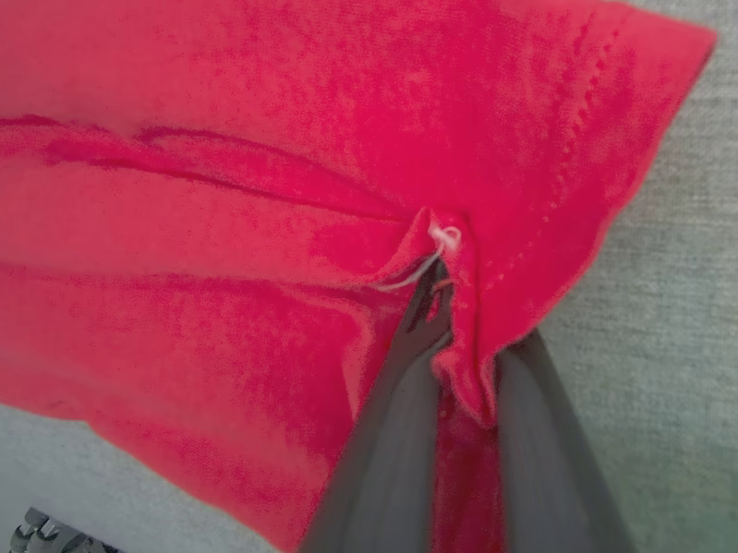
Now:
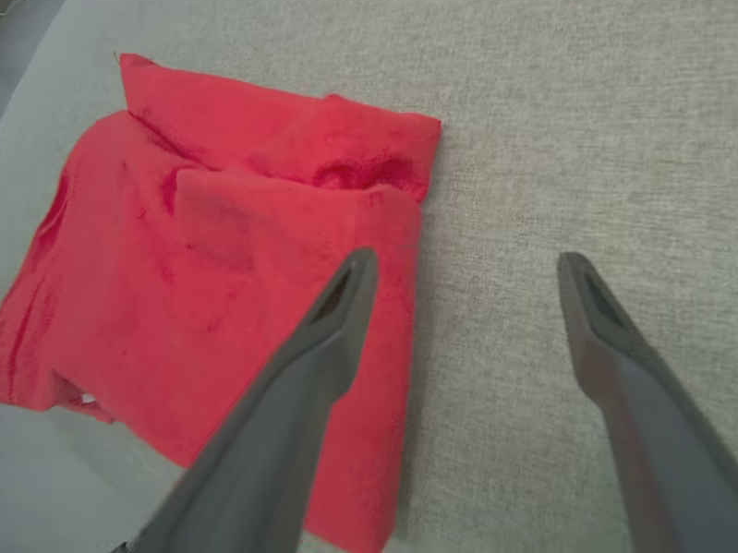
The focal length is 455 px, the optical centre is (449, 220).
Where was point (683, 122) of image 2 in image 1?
out of view
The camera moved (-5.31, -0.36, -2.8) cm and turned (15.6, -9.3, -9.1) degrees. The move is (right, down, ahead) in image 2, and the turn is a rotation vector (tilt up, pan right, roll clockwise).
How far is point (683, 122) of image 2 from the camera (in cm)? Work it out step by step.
Same point in image 1: out of view, so can't triangulate
Depth ~ 13.8 cm
